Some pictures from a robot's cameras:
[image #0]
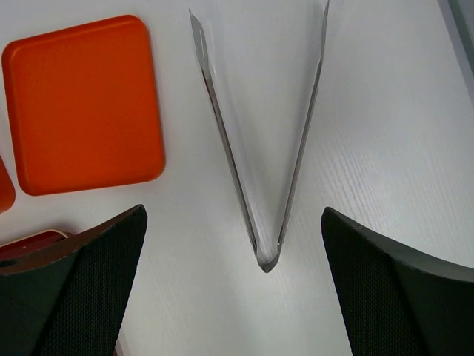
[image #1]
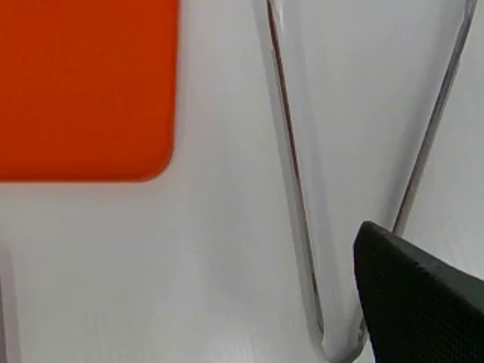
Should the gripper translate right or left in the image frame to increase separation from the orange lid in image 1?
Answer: right
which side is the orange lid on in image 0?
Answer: left
